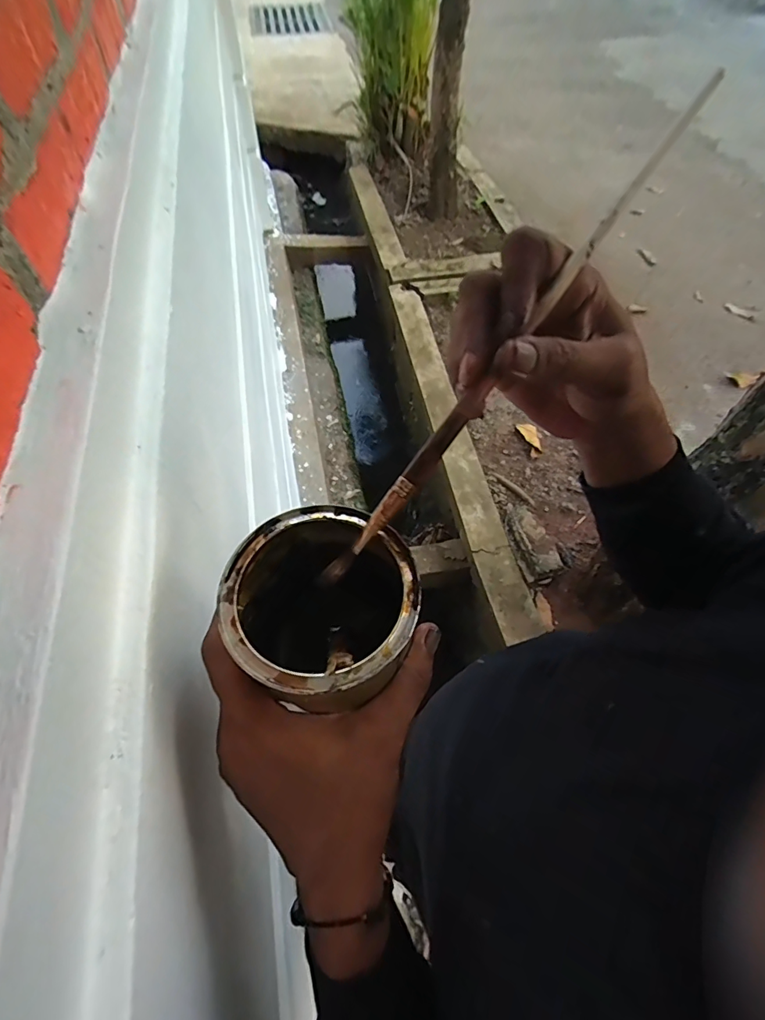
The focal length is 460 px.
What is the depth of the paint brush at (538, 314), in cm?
23.5
